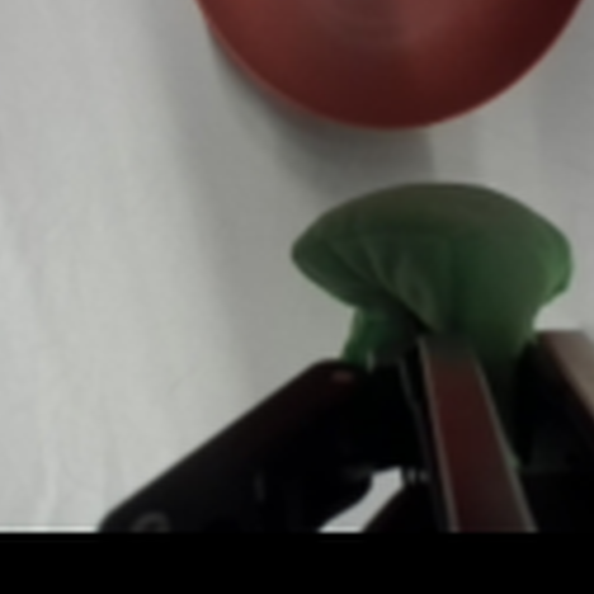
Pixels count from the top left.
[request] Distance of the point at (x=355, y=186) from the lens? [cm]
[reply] 31.2
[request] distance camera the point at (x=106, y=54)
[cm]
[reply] 29.2
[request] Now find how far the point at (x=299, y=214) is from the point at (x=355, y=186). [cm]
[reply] 3.6
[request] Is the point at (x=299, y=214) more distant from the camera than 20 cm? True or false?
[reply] True
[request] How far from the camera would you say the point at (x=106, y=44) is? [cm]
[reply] 29.0
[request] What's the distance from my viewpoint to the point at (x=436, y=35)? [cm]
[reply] 26.5
